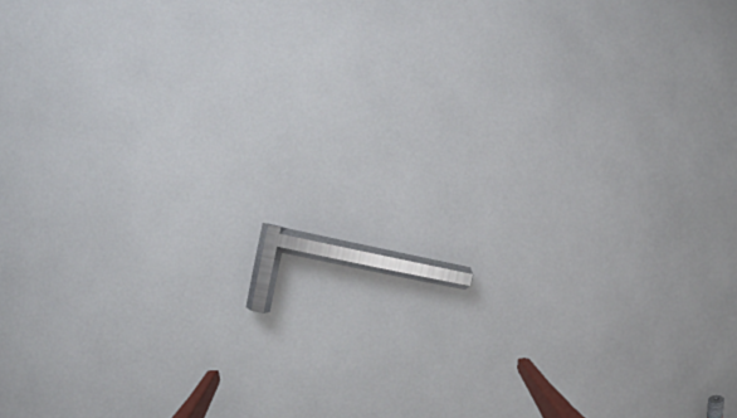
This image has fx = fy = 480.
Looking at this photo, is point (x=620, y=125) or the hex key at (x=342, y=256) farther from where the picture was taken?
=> point (x=620, y=125)
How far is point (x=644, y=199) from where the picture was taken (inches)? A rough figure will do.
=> 8 in
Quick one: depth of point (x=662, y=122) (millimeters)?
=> 203 mm
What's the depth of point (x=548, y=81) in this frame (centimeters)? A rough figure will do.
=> 19 cm
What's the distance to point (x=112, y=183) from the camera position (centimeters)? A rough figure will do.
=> 16 cm
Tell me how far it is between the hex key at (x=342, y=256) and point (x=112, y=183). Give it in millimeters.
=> 91 mm
